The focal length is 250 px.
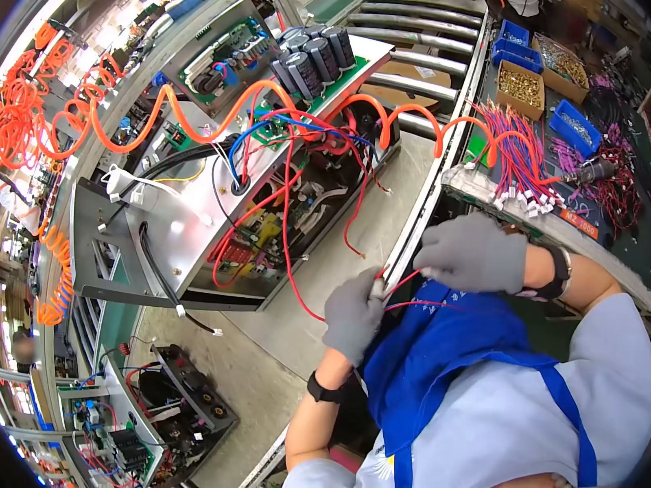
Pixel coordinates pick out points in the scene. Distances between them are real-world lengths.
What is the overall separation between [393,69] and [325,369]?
204.2cm

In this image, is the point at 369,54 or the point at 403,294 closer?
the point at 369,54

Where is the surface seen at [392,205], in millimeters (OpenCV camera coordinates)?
(139, -80, 506)

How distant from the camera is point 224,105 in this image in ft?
1.18

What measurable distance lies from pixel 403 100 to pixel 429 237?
2.515ft

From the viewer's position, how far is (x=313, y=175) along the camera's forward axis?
1.756 feet

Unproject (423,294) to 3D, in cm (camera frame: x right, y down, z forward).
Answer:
(22.6, 11.9, 54.5)

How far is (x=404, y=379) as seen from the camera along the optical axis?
42.0 centimetres

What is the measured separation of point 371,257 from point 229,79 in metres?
0.42

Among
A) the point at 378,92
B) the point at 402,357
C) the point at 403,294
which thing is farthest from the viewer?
the point at 378,92

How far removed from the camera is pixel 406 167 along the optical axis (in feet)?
1.69

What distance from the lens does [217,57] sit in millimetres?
316

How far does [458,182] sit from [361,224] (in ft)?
0.72

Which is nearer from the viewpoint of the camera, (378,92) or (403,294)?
(403,294)

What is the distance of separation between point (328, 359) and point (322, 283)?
0.22 m

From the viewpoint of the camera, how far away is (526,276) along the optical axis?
0.20 meters

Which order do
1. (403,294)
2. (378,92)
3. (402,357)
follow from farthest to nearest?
(378,92)
(403,294)
(402,357)

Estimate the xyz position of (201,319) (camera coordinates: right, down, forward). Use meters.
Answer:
(-0.328, 0.201, 0.586)

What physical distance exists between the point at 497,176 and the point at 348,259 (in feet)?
1.20

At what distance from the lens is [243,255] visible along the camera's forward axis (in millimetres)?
387

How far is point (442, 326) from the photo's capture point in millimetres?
473

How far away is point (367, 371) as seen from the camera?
50.9 cm
